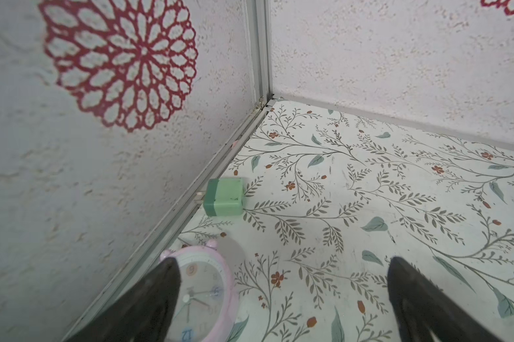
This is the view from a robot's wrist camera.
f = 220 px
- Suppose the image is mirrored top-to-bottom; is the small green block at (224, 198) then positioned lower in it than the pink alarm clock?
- yes
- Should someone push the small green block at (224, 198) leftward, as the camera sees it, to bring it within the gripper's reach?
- no
